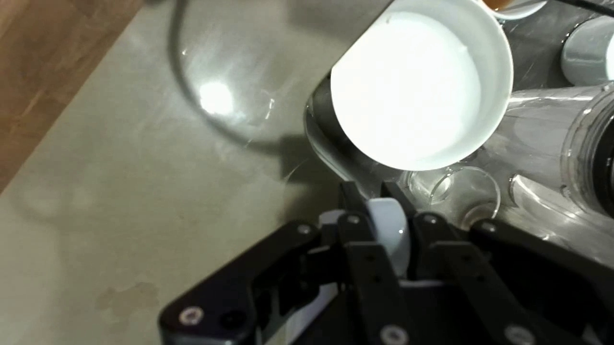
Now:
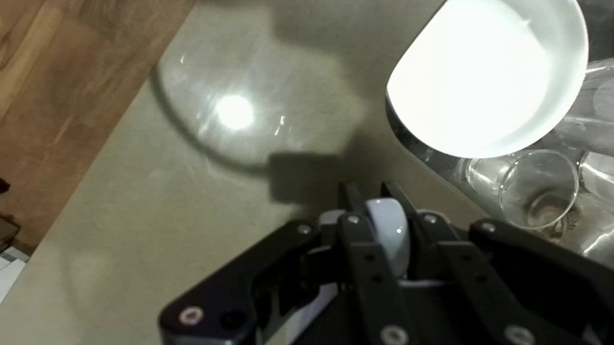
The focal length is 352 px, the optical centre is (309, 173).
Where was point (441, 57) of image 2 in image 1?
[384, 74]
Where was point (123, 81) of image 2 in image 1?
[99, 59]
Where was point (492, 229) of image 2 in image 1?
on the gripper
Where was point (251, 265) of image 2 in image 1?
on the gripper
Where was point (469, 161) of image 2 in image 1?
[411, 171]
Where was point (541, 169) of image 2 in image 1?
[475, 185]
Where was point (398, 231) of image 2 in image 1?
moved
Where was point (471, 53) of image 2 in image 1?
[413, 73]
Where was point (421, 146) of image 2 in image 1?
[364, 157]
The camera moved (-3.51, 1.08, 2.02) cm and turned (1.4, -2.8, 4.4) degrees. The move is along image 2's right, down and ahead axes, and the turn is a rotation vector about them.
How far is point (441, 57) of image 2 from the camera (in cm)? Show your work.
In image 1: (384, 74)
Lens distortion: small
With the camera's turn undone = (384, 74) rotated by (-1.4, 2.8, -4.4) degrees = (394, 76)
Disparity in x = 394 − 441 = -47 px
Pixels from centre = 394 − 309 = 85 px
Depth = (focal length × move right − pixels from centre × move ahead) ÷ disparity = (352 × (-3.51) − 85 × 2.02) ÷ (-47) = (-1235.52 − 171.7) ÷ (-47) = -1407.22 ÷ (-47) = 29.9 cm
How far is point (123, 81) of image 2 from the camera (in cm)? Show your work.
In image 1: (99, 59)
Lens distortion: small
With the camera's turn undone = (99, 59) rotated by (-1.4, 2.8, -4.4) degrees = (116, 87)
Disparity in x = 116 − 123 = -7 px, too small to triangulate
Depth ≈ 103.9 cm
